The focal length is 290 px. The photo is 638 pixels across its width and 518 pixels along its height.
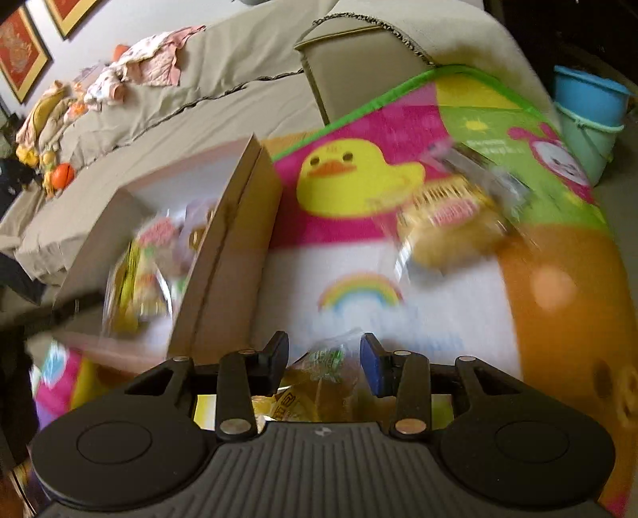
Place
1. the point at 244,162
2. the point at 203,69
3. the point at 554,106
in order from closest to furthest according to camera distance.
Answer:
the point at 244,162 < the point at 554,106 < the point at 203,69

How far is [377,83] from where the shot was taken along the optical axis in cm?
28.3

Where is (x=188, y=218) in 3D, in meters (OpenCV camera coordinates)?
(-0.123, -0.046, 0.249)

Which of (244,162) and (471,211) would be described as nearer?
(471,211)

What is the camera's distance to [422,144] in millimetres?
258

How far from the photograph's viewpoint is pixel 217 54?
748mm

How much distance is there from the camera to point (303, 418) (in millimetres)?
114

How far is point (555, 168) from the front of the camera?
0.198 metres

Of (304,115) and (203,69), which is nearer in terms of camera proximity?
(304,115)

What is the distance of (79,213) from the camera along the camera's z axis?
75.0 centimetres

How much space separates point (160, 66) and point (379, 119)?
0.988m

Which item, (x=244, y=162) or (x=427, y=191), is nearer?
(x=427, y=191)

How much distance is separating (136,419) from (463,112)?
1.196 feet

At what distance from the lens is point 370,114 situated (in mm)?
299

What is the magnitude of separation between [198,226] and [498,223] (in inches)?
8.82

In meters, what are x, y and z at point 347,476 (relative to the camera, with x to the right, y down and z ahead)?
(0.004, 0.036, 0.043)

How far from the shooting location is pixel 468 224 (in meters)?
0.153

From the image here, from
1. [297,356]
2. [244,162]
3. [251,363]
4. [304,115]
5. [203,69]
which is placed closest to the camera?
[251,363]

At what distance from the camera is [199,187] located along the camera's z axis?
10.90 inches

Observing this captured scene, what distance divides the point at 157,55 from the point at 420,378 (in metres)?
1.210

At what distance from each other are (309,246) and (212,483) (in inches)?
7.49

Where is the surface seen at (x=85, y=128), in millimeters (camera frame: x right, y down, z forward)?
(-1199, -712, 1012)

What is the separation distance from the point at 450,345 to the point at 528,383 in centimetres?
5.1
